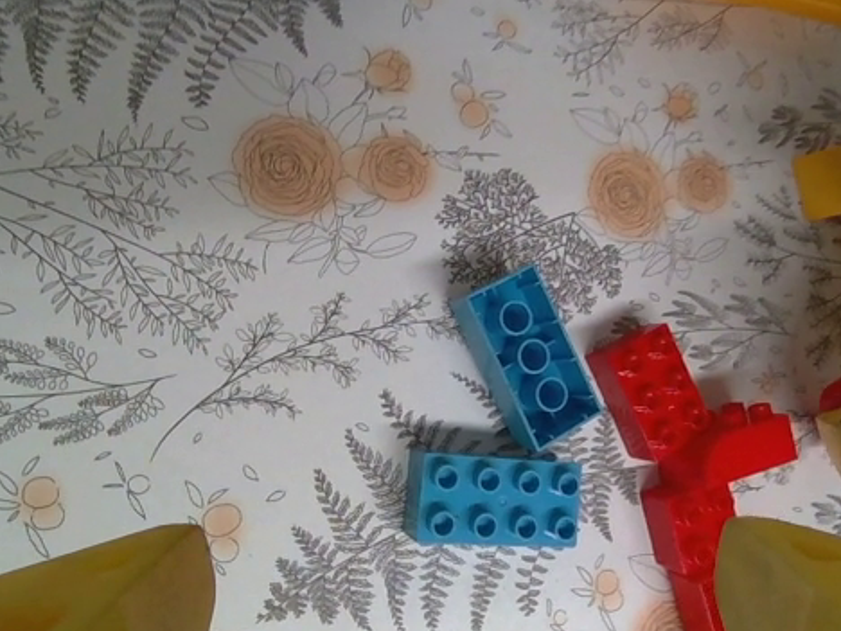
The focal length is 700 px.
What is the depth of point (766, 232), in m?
0.334
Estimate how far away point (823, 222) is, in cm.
34.7
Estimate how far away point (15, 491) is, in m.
0.223
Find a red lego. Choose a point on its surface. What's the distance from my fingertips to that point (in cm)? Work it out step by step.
Where the fingertips would meet: at (465, 552), depth ~ 9.4 cm
Red lego: at (651, 394), depth ~ 27.9 cm
Forward = object depth - fingertip depth = 27.9 - 9.4 = 18.5 cm
Right of the fingertips ~ 7.8 cm
Down from the fingertips ~ 0.5 cm
Total distance = sqrt(forward**2 + right**2 + down**2) = sqrt(18.5**2 + 7.8**2 + 0.5**2) = 20.1 cm
